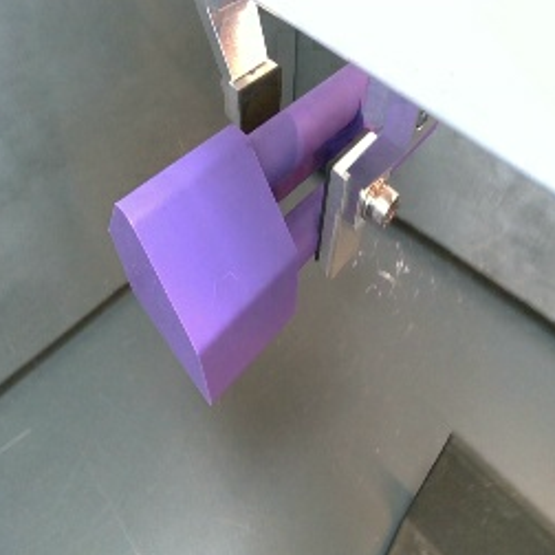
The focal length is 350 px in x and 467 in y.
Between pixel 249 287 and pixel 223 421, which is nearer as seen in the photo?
pixel 249 287

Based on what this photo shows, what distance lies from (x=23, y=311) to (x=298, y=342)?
0.176 metres

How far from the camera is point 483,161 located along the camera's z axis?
0.846 ft

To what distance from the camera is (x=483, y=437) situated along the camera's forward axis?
204 millimetres

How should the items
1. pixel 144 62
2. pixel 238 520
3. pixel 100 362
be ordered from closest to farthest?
pixel 238 520 < pixel 100 362 < pixel 144 62

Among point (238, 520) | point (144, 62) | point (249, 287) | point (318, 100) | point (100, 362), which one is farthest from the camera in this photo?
point (144, 62)

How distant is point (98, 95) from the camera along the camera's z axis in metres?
0.236

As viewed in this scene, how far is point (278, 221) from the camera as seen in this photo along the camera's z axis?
0.402 feet

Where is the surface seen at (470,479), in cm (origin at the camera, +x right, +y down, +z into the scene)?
(9.0, 7.1, 16.1)

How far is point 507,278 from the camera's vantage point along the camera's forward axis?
0.246 meters

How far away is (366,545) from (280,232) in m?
0.133

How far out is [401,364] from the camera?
22.7cm

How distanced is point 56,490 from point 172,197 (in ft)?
0.515

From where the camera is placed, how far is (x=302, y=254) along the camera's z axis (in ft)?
0.485

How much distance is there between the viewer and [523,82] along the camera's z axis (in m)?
0.056

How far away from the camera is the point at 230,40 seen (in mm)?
136

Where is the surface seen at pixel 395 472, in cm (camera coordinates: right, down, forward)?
(6.6, 8.2, 19.2)

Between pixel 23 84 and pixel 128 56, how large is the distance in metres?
0.069

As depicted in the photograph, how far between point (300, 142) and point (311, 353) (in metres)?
0.121

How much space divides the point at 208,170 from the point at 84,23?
0.632 ft

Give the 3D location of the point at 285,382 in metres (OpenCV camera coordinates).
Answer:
(0.005, 0.050, 0.218)

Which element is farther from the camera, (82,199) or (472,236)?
(472,236)

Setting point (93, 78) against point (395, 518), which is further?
point (93, 78)
